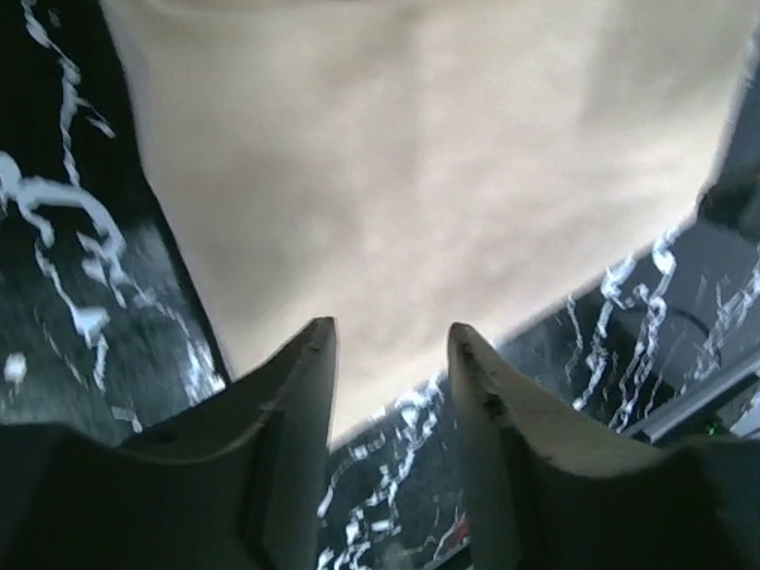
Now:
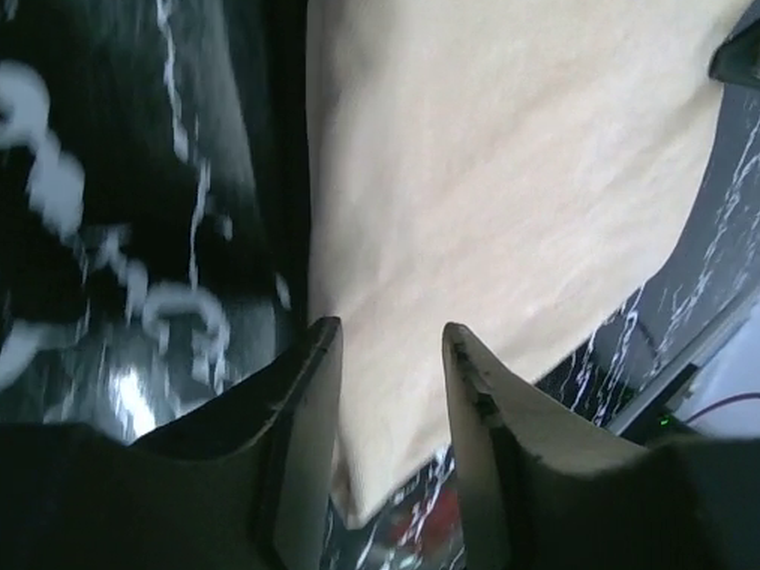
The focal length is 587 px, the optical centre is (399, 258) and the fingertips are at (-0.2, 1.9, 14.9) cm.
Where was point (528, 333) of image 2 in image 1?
[497, 293]
